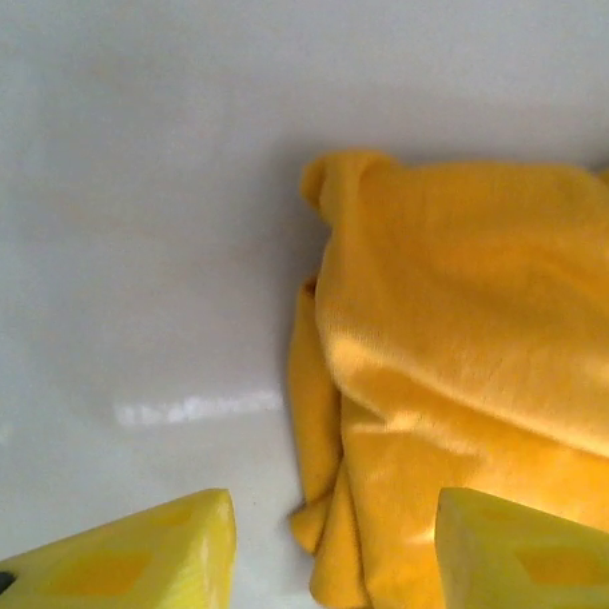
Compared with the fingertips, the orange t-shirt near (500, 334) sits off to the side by 4 cm to the right.
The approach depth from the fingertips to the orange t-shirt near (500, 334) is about 5 cm.
